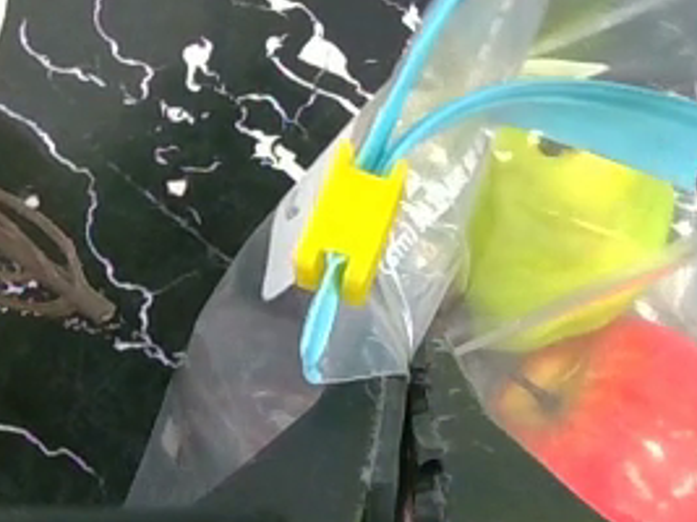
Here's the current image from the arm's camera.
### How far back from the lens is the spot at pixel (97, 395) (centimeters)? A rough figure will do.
33cm

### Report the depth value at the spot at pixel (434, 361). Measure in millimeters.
129mm

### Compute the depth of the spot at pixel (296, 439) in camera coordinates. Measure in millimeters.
103mm

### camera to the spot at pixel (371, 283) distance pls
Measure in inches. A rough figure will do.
4in

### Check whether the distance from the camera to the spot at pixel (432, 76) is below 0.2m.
yes

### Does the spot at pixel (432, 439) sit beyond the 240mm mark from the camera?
no

